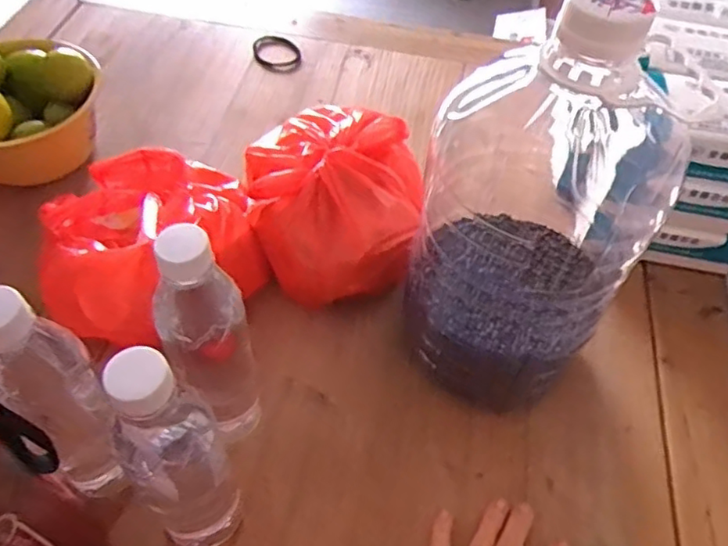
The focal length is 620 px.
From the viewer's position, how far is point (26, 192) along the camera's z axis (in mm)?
738

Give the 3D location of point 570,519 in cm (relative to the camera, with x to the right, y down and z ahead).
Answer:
(16.6, 19.8, 50.1)

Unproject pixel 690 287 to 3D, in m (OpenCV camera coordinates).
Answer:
(0.338, 0.015, 0.648)

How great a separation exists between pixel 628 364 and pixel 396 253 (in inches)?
9.62

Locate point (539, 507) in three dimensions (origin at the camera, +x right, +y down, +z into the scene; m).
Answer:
(0.143, 0.190, 0.506)

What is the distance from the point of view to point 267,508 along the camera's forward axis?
0.50m

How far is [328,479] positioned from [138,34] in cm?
71.4

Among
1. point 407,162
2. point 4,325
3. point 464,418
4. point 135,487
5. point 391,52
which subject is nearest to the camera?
point 4,325

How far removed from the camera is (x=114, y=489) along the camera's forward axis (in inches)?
18.98

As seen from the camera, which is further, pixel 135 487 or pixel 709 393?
pixel 709 393

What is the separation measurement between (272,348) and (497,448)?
0.23 meters

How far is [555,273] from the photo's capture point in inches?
21.27

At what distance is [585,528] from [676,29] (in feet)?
1.59

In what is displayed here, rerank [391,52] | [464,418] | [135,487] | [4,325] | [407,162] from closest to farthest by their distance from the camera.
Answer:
[4,325] < [135,487] < [464,418] < [407,162] < [391,52]

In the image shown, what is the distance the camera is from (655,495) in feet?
1.70

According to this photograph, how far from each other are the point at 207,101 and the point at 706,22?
0.59m

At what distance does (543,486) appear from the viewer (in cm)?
51.8

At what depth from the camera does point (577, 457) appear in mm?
533

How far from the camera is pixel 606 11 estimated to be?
0.34 m

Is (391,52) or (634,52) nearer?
(634,52)

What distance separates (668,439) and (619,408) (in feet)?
0.15

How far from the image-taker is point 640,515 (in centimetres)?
50.6

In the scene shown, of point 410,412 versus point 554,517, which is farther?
point 410,412
